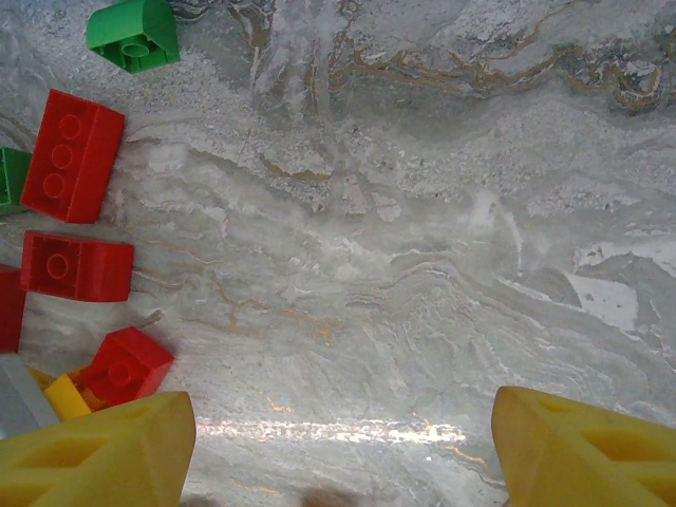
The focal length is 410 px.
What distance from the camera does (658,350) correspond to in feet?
0.61

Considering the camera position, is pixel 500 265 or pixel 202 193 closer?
pixel 500 265

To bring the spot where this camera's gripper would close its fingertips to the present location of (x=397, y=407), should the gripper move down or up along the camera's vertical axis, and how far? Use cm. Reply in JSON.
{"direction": "down", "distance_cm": 4.2}

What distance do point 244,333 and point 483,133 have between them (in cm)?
15.9

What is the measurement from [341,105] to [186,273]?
123mm

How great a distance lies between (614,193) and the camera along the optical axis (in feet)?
0.61

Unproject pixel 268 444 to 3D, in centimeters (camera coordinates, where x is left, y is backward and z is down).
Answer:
(3.8, -22.2, 10.3)

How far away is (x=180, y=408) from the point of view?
8.7 centimetres

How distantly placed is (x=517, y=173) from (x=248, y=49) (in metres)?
0.15

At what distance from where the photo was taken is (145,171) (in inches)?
9.06

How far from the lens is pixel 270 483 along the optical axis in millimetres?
222

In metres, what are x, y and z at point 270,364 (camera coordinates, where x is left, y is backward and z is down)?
(0.037, -0.220, 0.059)

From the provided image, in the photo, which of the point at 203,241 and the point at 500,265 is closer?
the point at 500,265

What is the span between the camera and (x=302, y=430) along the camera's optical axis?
0.22 meters

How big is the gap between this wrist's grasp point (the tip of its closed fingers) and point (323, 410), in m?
0.13

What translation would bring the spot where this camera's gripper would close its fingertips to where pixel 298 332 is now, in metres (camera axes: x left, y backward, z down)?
(0.023, -0.123, 0.006)

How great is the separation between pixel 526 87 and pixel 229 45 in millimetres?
153

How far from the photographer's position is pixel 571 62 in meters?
0.19

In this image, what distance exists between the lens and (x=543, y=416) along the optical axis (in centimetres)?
7.4

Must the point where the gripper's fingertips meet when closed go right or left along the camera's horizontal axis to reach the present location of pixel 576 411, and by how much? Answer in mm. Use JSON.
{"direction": "right", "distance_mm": 43}

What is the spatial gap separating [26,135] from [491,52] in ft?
0.87

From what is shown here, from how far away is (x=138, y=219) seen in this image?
232mm

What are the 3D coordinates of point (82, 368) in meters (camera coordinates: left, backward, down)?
(0.137, -0.218, 0.061)

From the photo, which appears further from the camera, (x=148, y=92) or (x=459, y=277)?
(x=148, y=92)

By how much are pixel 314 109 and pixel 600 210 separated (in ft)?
0.48
